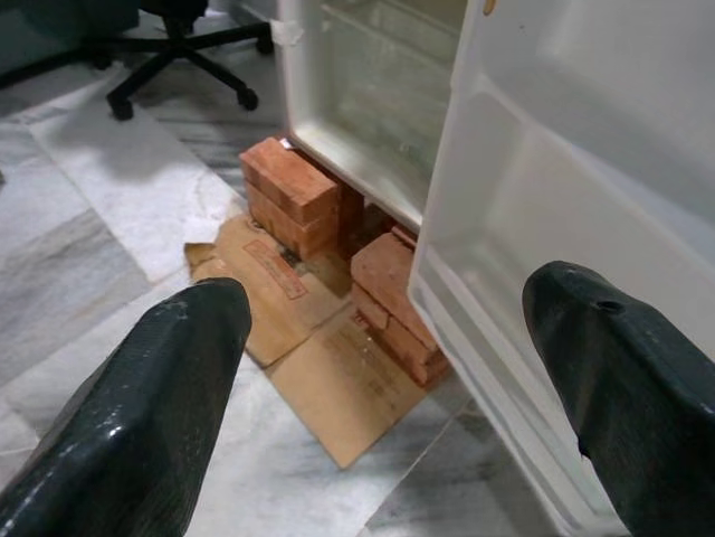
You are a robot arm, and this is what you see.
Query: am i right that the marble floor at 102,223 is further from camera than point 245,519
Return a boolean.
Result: True
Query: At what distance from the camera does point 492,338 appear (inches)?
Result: 18.7 in
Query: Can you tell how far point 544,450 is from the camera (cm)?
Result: 44.9 cm
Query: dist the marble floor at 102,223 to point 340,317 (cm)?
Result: 60.2 cm
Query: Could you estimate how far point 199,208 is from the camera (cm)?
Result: 107.0 cm
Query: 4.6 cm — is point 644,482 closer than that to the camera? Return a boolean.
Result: False
